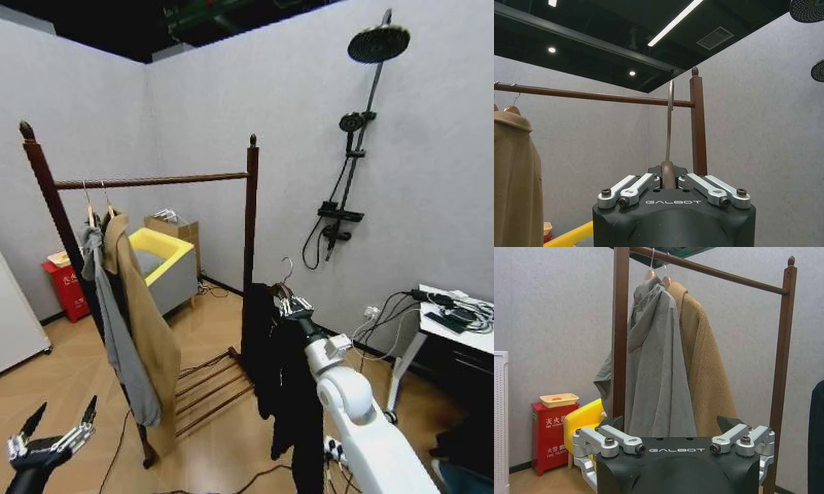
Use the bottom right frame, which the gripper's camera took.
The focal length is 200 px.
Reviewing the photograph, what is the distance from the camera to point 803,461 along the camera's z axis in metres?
1.55

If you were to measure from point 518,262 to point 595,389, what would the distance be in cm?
129.6

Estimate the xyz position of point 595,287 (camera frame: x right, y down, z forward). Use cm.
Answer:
(-67.2, -89.0, 210.3)

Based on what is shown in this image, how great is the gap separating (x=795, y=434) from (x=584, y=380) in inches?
77.63

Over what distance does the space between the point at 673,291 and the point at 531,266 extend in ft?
5.70

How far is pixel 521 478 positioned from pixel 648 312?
76.31 inches

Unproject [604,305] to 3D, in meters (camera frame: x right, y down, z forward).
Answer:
(-0.600, -0.738, 2.198)

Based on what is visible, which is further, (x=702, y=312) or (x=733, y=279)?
(x=733, y=279)

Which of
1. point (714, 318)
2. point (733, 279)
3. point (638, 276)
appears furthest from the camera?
point (638, 276)

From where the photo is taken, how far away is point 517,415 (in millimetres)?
1730

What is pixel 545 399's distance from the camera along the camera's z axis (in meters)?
1.77

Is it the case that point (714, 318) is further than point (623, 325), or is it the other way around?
point (714, 318)

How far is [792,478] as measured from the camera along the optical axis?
5.258ft

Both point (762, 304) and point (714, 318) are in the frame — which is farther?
point (714, 318)

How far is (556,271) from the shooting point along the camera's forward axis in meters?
1.83

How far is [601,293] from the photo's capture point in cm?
215.5

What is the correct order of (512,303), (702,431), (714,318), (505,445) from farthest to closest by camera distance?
(714,318) > (512,303) > (505,445) > (702,431)

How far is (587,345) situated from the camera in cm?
210.4

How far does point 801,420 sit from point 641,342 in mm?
1594

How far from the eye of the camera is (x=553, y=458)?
1.79m

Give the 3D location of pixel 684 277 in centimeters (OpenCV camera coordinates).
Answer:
(28.6, -108.8, 229.5)

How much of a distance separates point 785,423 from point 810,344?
0.64 metres

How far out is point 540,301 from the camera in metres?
1.76
